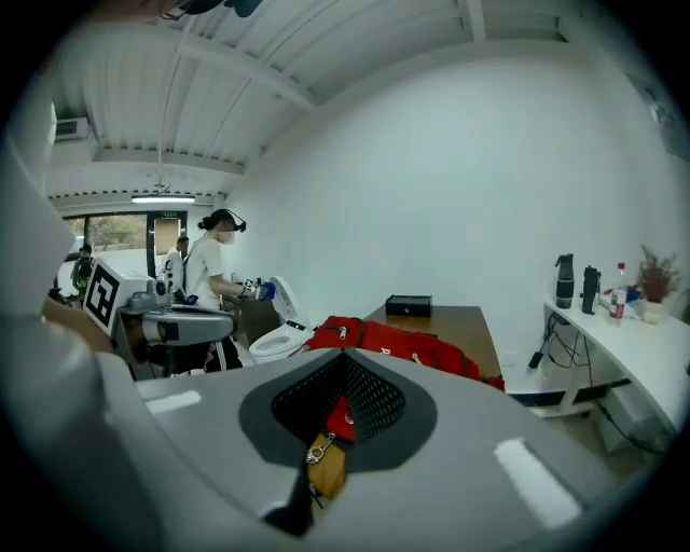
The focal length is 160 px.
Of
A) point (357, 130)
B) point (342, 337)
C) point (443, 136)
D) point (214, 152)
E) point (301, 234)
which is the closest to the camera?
point (342, 337)

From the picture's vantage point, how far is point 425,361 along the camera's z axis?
355 mm

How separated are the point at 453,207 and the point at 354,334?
88.6 cm

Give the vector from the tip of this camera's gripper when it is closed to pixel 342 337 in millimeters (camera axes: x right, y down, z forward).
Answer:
(-1, 114, 295)

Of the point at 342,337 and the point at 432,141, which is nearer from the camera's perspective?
the point at 342,337

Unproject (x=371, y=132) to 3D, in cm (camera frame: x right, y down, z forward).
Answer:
(20.0, -107.5, 100.8)

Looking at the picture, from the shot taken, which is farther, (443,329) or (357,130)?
(357,130)

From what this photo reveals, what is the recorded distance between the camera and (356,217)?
1.18 metres

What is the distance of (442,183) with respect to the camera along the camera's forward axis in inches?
31.77

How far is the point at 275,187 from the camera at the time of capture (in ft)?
5.86

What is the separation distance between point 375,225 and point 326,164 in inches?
30.27

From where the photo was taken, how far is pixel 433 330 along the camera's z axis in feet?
2.03

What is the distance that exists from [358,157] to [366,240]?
2.167ft

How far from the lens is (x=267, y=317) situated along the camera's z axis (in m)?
1.90

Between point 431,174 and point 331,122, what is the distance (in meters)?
1.11

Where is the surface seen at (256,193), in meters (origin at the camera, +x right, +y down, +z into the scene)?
(-1.327, -1.184, 2.113)

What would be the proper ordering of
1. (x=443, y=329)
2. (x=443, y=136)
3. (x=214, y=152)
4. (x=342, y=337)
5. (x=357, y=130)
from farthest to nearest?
1. (x=214, y=152)
2. (x=357, y=130)
3. (x=443, y=136)
4. (x=443, y=329)
5. (x=342, y=337)

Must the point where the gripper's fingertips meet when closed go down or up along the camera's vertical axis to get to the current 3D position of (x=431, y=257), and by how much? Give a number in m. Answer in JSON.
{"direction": "up", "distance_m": 0.147}

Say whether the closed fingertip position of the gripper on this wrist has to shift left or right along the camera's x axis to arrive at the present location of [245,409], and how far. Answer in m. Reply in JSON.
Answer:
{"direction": "left", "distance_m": 0.028}

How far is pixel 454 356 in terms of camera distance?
344 millimetres

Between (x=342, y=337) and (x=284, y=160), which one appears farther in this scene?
(x=284, y=160)

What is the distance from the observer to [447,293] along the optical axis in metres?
0.86

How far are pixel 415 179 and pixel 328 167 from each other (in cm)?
78.1

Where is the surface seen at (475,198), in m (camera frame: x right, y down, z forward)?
(0.723, -0.410, 0.713)

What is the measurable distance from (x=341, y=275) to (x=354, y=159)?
0.94m

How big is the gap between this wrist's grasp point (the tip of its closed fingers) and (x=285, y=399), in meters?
0.06

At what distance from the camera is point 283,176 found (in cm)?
167.6
